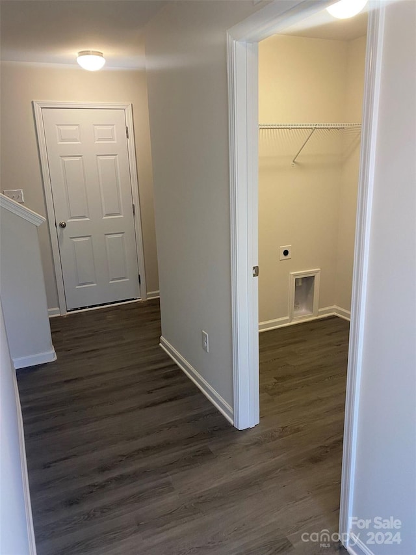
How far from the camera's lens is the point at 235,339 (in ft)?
7.51

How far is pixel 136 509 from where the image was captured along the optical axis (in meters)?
1.89

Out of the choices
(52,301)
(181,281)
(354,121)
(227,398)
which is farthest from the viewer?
(52,301)

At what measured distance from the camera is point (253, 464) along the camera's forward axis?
213cm

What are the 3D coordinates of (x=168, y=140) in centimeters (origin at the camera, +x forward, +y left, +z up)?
(284, 27, 95)

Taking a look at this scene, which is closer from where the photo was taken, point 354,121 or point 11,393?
point 11,393

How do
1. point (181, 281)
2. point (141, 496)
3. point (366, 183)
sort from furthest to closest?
1. point (181, 281)
2. point (141, 496)
3. point (366, 183)

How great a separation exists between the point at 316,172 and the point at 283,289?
1.10 metres

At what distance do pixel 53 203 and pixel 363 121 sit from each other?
3.59 metres

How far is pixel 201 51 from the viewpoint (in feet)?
7.41

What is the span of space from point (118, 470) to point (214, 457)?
50 cm

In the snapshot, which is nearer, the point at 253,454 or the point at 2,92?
the point at 253,454

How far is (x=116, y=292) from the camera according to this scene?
4.72m

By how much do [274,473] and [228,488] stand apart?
251 mm

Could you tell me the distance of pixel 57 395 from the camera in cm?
288

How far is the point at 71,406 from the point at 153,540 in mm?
1232

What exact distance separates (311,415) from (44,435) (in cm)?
160

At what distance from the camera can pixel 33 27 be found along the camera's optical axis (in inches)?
112

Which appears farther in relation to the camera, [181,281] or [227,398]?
[181,281]

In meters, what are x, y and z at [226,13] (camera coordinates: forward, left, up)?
(1.96, -0.09, 1.25)

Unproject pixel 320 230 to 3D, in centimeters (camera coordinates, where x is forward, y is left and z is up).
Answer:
(384, -105, 44)

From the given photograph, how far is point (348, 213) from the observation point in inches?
150

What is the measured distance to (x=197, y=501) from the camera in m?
1.92
